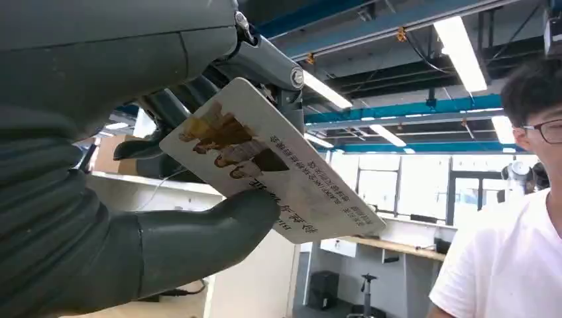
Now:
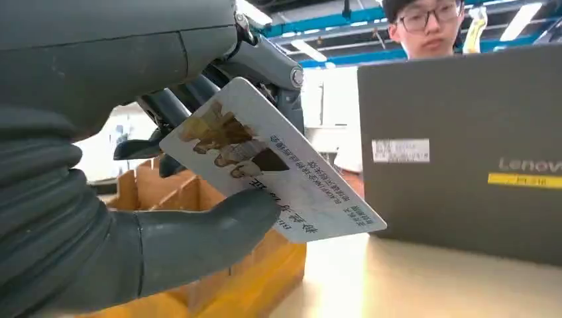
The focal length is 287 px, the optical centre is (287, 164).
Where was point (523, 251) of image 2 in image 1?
out of view
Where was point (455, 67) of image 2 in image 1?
out of view
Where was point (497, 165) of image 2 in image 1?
out of view
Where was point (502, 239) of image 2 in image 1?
out of view
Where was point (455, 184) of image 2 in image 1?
out of view
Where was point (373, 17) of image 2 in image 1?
[460, 107]
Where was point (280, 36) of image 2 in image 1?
[359, 119]
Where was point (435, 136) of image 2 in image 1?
out of view
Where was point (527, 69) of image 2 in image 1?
out of view
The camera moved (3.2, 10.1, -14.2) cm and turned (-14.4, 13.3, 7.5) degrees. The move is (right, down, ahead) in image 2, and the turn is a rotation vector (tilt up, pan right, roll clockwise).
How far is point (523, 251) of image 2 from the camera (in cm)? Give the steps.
Same point in image 1: out of view, so can't triangulate
Estimated depth ~ 31.6 cm
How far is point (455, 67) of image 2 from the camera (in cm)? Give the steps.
Same point in image 1: out of view, so can't triangulate
Estimated depth ~ 28.2 cm
